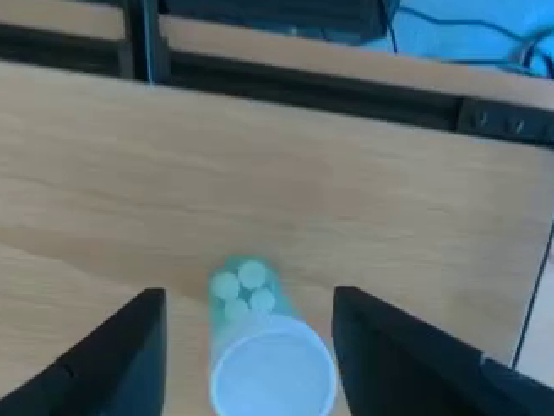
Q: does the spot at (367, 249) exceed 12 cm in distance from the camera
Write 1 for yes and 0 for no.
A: 1
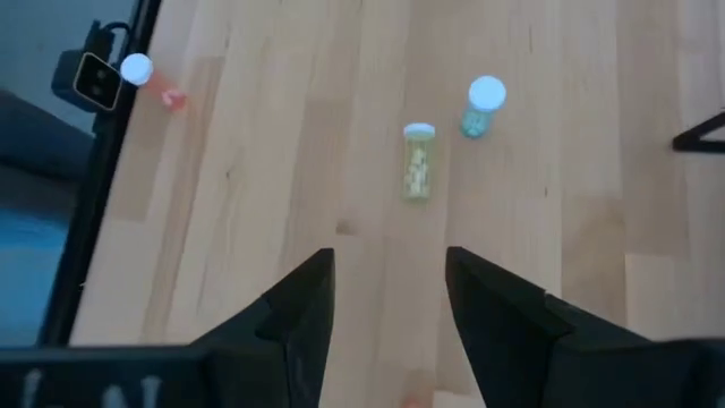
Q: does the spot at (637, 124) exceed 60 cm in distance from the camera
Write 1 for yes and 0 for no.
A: 0
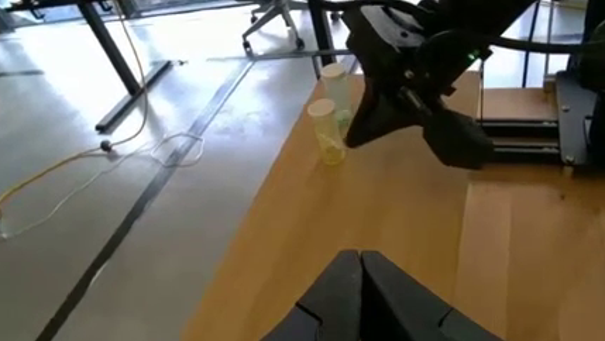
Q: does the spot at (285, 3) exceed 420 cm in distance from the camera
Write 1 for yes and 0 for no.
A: 0
